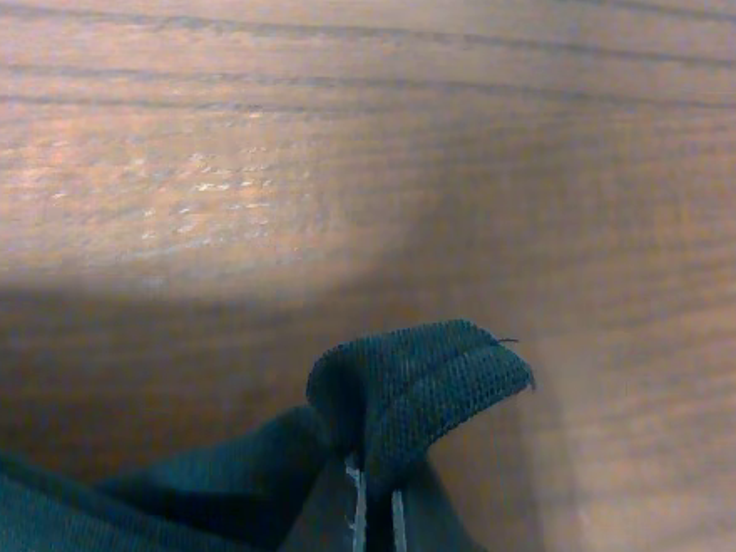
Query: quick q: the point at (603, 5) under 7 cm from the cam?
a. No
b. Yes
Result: a. No
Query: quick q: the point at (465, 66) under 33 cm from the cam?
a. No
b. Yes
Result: b. Yes
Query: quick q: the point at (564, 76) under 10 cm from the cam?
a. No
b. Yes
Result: a. No
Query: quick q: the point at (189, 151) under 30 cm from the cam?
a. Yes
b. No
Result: a. Yes
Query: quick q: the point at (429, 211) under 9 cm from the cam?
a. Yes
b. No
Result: b. No
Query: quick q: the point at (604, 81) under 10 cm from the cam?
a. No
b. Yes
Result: a. No
